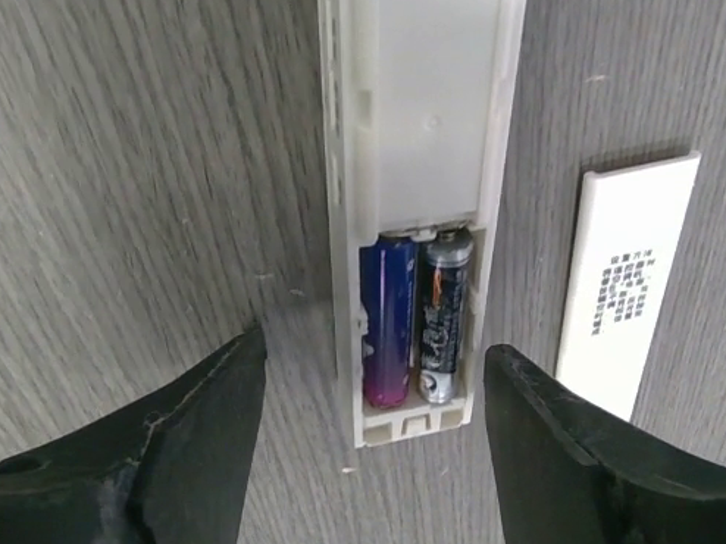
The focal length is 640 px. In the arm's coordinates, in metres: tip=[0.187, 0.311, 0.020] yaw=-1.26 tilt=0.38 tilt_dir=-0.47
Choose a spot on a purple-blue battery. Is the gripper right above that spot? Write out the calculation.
Purple-blue battery: pixel (387, 259)
Going straight down, the gripper lands at: (371, 349)
Gap right in the image ≈ 0.000 m
Gap up in the image ≈ 0.035 m
Image right, in the arm's axes = (cos(yaw), sin(yaw)) = (cos(-1.26), sin(-1.26)) = (0.306, -0.952)
Image up, in the arm's axes = (-sin(yaw), cos(yaw)) = (0.952, 0.306)
Move = gap right × image right + gap up × image up = 0.000 × (0.306, -0.952) + 0.035 × (0.952, 0.306) = (0.033, 0.011) m
New position = tip + move = (0.187, 0.311) + (0.033, 0.011) = (0.220, 0.322) m
Length of the move = √(0.033² + 0.011²) = 0.035 m
Lined up (within 0.02 m)? 0.035 ≥ 0.02, so no
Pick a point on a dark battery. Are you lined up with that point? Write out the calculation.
Dark battery: pixel (447, 252)
Going straight down, the gripper lands at: (371, 349)
Gap right in the image ≈ 0.011 m
Gap up in the image ≈ 0.034 m
Image right, in the arm's axes = (cos(yaw), sin(yaw)) = (cos(-1.26), sin(-1.26)) = (0.306, -0.952)
Image up, in the arm's axes = (-sin(yaw), cos(yaw)) = (0.952, 0.306)
Move = gap right × image right + gap up × image up = 0.011 × (0.306, -0.952) + 0.034 × (0.952, 0.306) = (0.036, 0.000) m
New position = tip + move = (0.187, 0.311) + (0.036, 0.000) = (0.223, 0.311) m
Length of the move = √(0.036² + 0.000²) = 0.036 m
Lined up (within 0.02 m)? 0.036 ≥ 0.02, so no
